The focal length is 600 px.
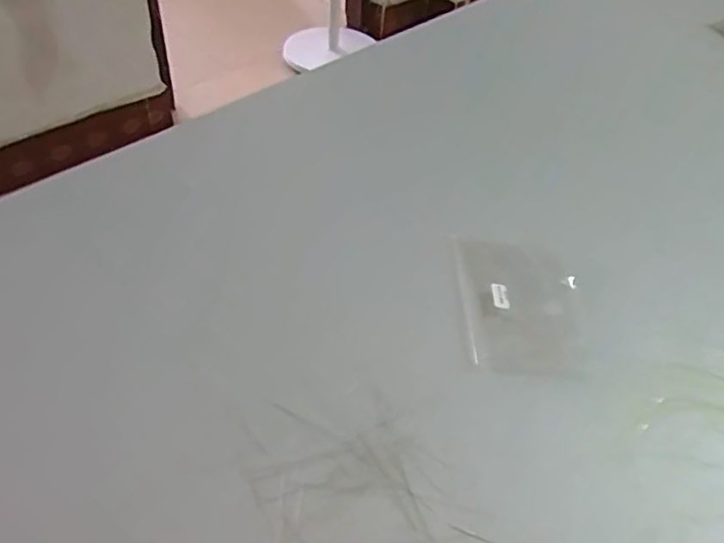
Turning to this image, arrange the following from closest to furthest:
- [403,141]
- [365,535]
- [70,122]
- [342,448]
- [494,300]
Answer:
[365,535] → [342,448] → [494,300] → [403,141] → [70,122]

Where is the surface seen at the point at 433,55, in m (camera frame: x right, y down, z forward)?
(0.076, -0.228, 0.636)

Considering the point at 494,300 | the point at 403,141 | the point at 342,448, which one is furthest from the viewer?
the point at 403,141

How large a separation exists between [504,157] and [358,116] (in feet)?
0.617

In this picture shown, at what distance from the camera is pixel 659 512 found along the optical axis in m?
0.308

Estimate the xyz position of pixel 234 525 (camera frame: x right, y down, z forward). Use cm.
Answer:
(-5.8, 11.6, 27.6)

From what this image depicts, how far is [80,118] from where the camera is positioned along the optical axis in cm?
148.1

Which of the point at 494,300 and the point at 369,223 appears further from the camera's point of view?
the point at 369,223

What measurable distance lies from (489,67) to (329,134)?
0.197m

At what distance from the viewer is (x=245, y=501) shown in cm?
28.4

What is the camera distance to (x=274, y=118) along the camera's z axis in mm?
573

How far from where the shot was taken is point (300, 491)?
29.1 centimetres

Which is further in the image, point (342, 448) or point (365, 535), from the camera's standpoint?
point (342, 448)

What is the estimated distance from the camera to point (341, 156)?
2.110ft

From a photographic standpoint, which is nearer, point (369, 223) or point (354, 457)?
point (354, 457)

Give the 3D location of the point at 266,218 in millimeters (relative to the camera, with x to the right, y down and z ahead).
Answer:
(-104, -58, 659)

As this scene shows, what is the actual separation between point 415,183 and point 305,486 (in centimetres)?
47.1

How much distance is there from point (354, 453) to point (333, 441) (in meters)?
0.013

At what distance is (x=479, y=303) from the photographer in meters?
0.376

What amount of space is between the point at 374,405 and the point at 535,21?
540 mm

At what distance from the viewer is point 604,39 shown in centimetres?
67.9

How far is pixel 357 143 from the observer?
25.34 inches

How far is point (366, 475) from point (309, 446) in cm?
3.2
